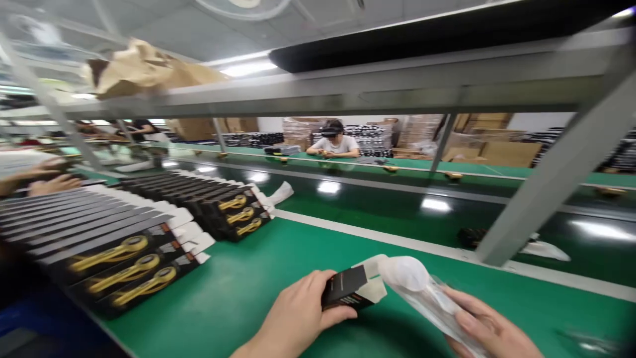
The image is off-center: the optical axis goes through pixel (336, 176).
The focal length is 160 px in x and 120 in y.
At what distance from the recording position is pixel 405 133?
4.643 meters

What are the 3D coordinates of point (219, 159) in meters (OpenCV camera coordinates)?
(-1.127, -0.221, 1.521)

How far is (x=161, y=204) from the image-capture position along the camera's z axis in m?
0.387

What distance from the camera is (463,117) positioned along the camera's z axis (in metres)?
3.502

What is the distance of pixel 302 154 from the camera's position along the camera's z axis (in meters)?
1.611

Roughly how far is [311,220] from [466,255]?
40.7 centimetres

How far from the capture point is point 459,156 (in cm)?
316.8

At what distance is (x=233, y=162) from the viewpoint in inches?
64.16

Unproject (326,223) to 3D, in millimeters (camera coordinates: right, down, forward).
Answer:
(-29, 187, 472)

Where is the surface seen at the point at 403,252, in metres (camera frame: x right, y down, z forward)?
(0.166, 0.251, 0.389)

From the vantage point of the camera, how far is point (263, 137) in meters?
5.567

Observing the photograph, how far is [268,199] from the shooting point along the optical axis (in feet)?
1.769

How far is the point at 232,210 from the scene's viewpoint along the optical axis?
39.7cm
